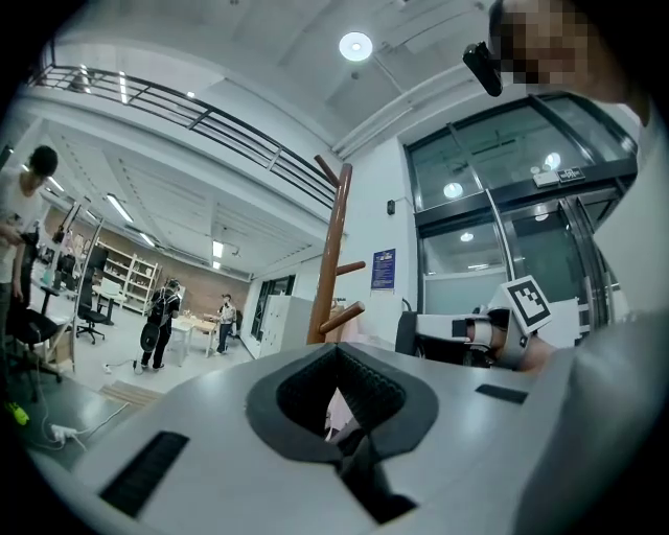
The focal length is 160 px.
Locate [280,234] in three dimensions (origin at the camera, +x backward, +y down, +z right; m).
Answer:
(-2.843, -0.607, -1.012)

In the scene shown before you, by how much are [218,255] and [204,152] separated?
265.1 centimetres

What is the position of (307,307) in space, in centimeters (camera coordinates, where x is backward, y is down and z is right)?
(-247.4, 66.0, -43.1)

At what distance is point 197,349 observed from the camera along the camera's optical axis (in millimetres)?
3120

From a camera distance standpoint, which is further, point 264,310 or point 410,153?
point 264,310

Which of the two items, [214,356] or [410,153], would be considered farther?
[214,356]

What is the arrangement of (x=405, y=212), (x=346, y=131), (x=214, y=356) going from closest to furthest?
(x=405, y=212)
(x=346, y=131)
(x=214, y=356)

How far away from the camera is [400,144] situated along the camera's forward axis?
237.1 centimetres

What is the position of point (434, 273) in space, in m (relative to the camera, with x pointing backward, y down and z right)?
(-1.688, 0.076, 1.179)

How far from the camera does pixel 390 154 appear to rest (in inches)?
90.39

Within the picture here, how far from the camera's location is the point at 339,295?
2196 mm

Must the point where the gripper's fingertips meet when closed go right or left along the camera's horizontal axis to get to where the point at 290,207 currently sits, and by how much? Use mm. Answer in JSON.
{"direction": "left", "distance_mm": 588}

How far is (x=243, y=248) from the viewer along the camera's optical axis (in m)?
3.65

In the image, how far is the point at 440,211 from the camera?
167.0 cm

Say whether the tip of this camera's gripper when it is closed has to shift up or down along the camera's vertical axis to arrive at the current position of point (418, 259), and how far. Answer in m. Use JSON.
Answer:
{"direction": "up", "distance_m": 0.140}

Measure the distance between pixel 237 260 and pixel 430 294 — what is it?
5.24 metres

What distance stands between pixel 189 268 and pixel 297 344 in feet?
18.81

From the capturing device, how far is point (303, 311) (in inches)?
94.71

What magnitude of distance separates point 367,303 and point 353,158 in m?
3.35

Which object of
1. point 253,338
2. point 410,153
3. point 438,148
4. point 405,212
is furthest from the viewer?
point 253,338

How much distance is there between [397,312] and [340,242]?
89.5cm

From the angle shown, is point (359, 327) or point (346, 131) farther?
point (346, 131)

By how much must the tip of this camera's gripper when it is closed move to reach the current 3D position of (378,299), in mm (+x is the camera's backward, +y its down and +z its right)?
(-1092, 203, 340)

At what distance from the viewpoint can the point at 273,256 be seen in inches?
156.50

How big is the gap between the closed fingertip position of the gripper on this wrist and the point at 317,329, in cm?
16.0

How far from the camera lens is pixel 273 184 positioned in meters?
1.73

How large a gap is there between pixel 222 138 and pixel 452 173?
129.84 inches
